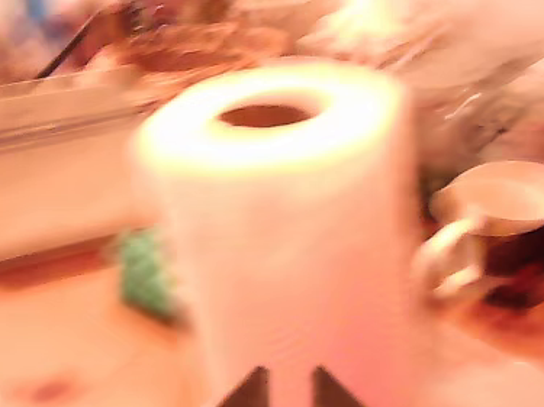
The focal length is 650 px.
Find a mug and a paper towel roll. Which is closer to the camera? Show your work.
Mug: at (504, 210), depth ~ 47.5 cm
Paper towel roll: at (277, 165), depth ~ 23.0 cm
Comparison: 23.0 < 47.5
Closer: paper towel roll
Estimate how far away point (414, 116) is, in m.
0.547
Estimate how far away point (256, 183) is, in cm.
23.3
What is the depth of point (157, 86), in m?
0.603
